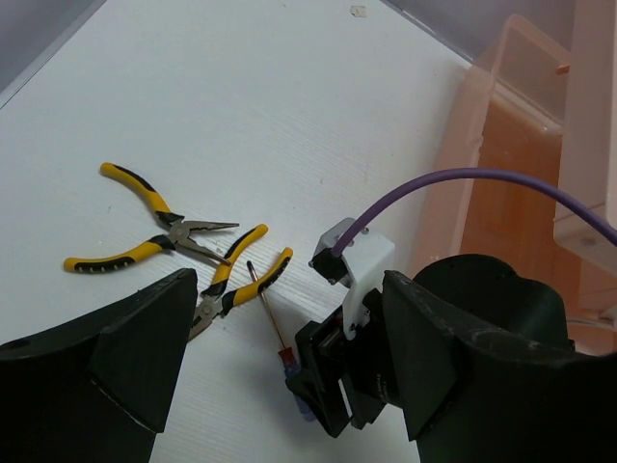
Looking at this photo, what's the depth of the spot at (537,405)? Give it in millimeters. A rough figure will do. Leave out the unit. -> 54
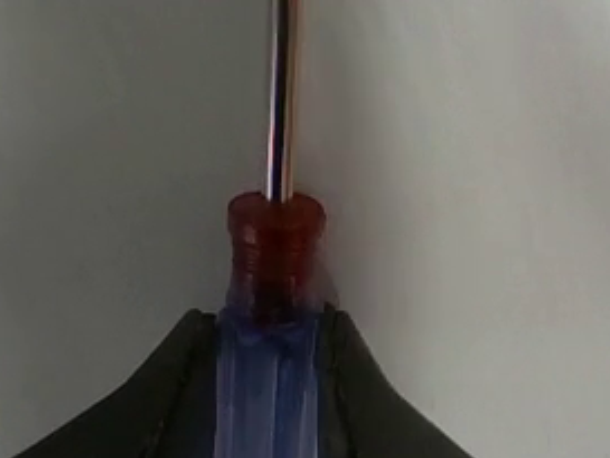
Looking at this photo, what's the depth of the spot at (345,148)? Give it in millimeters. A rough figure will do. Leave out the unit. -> 137
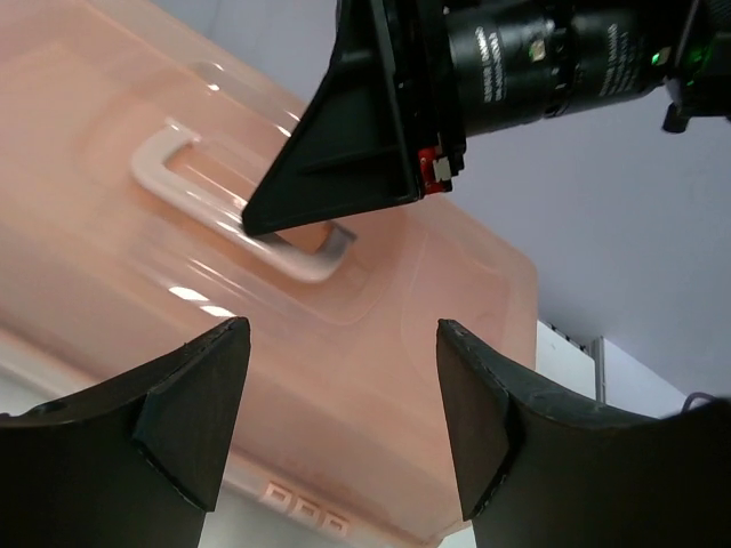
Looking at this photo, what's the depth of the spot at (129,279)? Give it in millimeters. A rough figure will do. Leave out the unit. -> 198
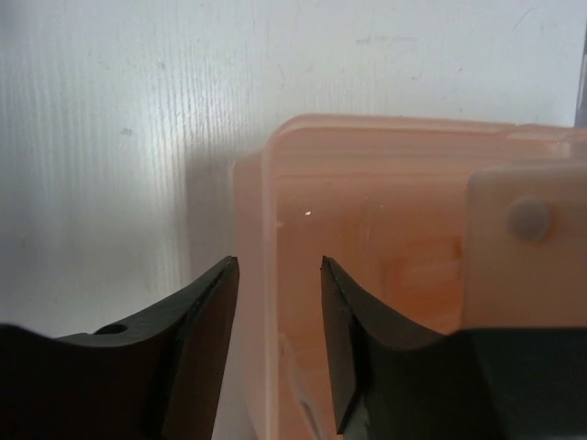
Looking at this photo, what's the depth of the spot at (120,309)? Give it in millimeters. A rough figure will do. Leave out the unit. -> 240
